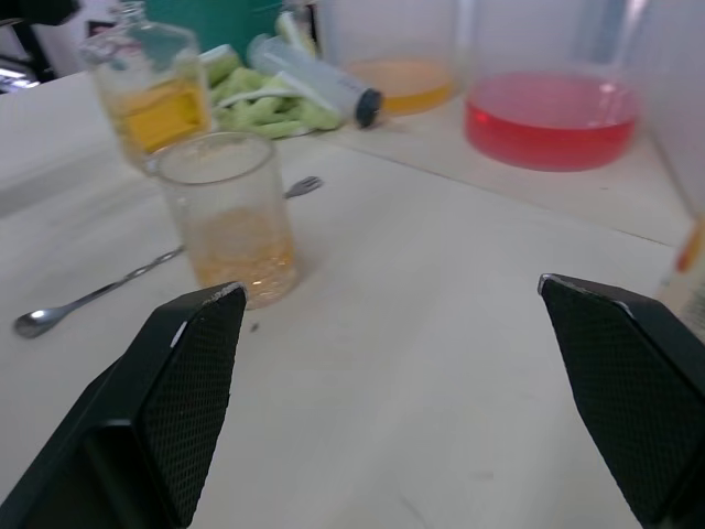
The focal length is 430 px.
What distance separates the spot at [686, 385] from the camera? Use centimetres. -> Approximately 6.0 cm.
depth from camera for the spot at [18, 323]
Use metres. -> Approximately 0.272 m.
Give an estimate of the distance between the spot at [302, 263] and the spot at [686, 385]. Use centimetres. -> Approximately 26.5 cm.
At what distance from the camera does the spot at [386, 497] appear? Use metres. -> Approximately 0.184 m.
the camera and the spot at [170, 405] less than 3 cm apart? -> No.
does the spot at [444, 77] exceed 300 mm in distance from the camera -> Yes.
